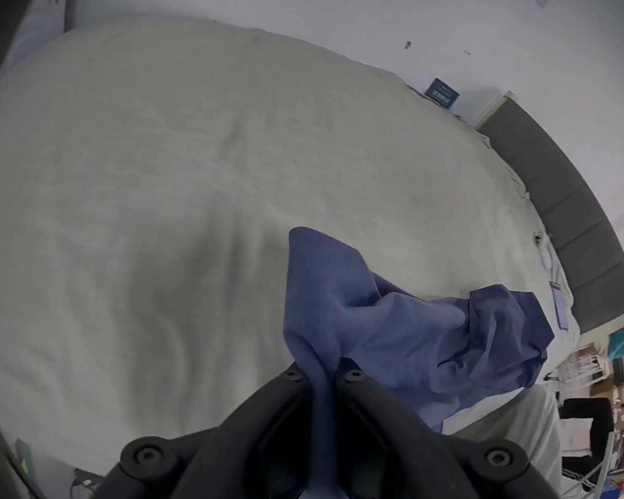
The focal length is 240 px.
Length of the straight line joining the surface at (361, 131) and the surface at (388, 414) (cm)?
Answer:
44.2 centimeters
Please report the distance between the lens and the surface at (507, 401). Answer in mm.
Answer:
311 millimeters
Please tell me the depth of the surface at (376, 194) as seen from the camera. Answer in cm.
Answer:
33.2 centimeters
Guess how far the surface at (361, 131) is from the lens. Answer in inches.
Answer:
15.9 inches
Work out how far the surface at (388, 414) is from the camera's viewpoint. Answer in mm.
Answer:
62 millimeters
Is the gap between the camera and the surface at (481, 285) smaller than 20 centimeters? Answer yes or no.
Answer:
No
